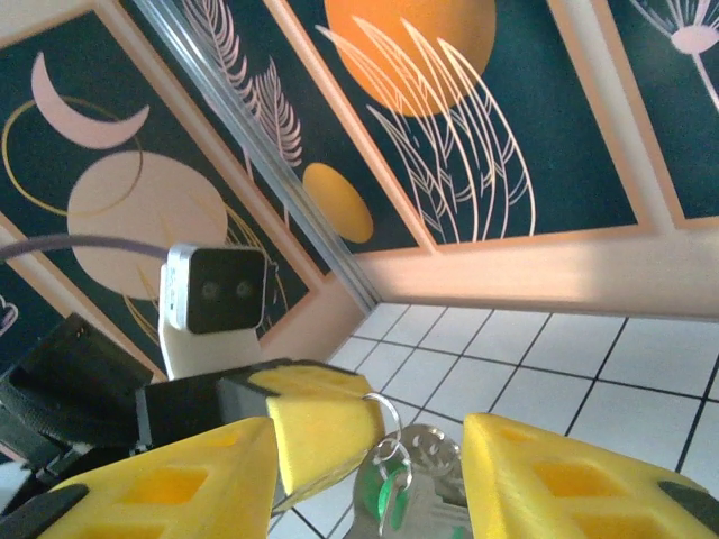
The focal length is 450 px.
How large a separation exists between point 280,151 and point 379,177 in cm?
24.2

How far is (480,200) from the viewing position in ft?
1.953

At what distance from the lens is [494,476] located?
0.071 m

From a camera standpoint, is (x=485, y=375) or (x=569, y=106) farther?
(x=485, y=375)

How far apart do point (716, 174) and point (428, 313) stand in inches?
18.69

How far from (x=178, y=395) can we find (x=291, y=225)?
2.397ft

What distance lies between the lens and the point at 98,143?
715 millimetres

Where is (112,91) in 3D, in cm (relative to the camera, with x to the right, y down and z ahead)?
(-40.7, -30.2, 72.7)

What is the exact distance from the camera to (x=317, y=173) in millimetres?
814

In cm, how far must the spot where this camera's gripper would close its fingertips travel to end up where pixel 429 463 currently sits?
7.3

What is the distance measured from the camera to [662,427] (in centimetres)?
40.1

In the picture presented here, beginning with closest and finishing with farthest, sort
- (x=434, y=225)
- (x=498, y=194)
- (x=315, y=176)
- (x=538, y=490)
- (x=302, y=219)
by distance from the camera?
(x=538, y=490) → (x=498, y=194) → (x=434, y=225) → (x=315, y=176) → (x=302, y=219)

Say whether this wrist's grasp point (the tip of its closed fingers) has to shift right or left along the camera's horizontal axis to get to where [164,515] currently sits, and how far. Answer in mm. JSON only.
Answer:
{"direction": "left", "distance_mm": 28}

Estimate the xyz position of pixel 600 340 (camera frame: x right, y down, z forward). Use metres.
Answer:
(0.285, 0.079, 0.521)

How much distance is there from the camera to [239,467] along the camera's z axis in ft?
0.229

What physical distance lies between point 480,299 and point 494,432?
682mm

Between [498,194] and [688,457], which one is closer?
[688,457]

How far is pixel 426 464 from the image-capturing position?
15.4cm

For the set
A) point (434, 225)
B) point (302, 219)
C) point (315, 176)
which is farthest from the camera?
point (302, 219)

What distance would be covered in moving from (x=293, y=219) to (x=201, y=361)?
710 millimetres

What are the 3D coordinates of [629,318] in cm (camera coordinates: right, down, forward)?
(32.1, 5.2, 52.2)

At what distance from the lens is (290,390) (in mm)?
170

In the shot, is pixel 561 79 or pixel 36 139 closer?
pixel 561 79

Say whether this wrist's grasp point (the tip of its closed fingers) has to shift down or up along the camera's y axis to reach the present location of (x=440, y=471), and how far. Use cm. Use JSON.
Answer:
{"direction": "down", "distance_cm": 3.4}

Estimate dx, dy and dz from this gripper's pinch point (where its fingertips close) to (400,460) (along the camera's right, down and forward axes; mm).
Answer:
(12, 30, 60)

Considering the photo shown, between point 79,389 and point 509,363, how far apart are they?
0.493 meters

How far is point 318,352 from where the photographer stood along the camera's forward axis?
3.026 feet
